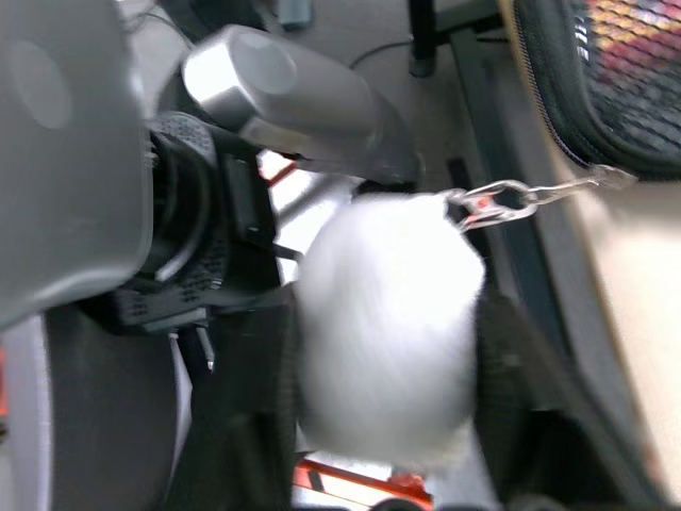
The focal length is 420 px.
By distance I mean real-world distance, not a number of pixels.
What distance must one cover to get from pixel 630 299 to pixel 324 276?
0.422 feet

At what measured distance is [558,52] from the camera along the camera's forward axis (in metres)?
0.165

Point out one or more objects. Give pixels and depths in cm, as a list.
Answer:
- white pom-pom (388, 320): 7.6 cm

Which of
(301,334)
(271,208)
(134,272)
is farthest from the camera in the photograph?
(271,208)

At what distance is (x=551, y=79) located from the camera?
16.4 centimetres

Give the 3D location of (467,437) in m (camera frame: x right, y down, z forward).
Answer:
(0.025, 0.034, 0.078)

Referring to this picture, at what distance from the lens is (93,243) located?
0.107 meters

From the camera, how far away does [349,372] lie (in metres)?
0.077

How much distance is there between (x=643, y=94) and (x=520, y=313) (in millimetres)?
136

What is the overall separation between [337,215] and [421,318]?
0.034 meters

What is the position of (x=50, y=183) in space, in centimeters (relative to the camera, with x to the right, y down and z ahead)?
(-6.4, -1.6, 9.4)

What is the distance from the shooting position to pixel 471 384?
75 millimetres

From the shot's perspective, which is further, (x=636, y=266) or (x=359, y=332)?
(x=636, y=266)

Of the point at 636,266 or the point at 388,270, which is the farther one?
the point at 636,266

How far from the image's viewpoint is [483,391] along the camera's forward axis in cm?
7.3

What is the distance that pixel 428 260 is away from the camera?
0.080 m

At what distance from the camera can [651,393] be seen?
0.146 m
